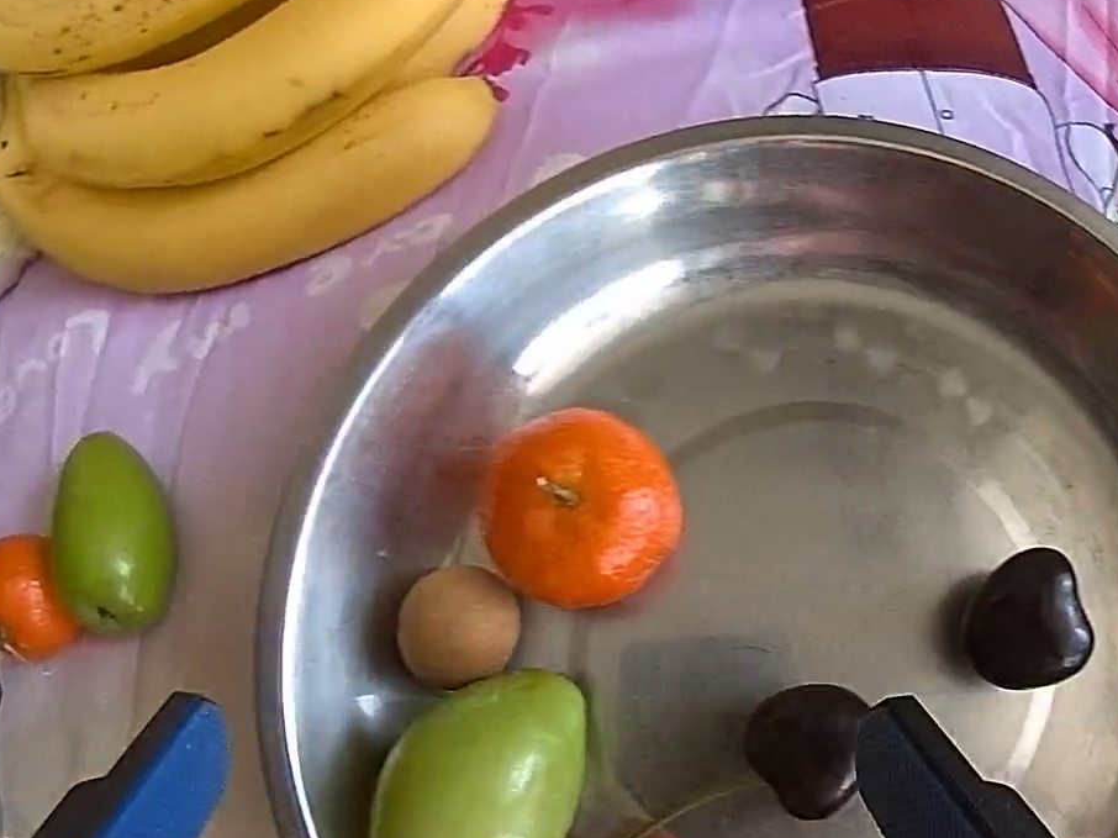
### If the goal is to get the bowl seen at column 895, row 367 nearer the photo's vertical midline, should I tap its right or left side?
right

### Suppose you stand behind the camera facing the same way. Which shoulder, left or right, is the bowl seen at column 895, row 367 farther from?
left

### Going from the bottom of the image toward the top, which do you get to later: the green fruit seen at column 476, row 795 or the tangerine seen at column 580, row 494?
the tangerine

